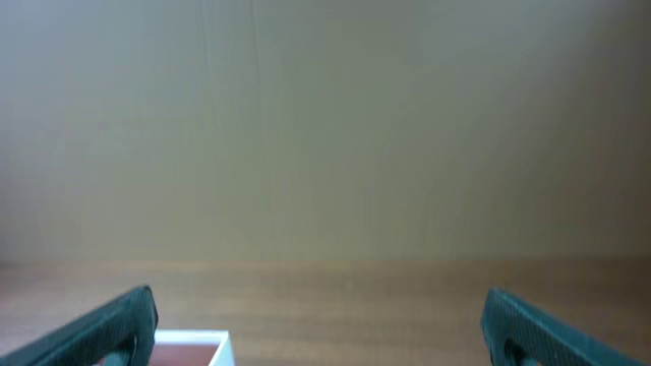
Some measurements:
depth of the spot at pixel <372, 46>:
54.5 cm
depth of the spot at pixel <347, 202>:
63.1 cm
depth of the spot at pixel <100, 193>:
71.0 cm
depth of the spot at pixel <295, 94>:
58.9 cm
depth of the spot at pixel <594, 226>:
57.4 cm
depth of the spot at pixel <220, 223>:
68.5 cm
depth reading for the spot at pixel <387, 60>:
54.9 cm
distance the spot at pixel <220, 223> to the spot at pixel <387, 60>:
45.2 cm
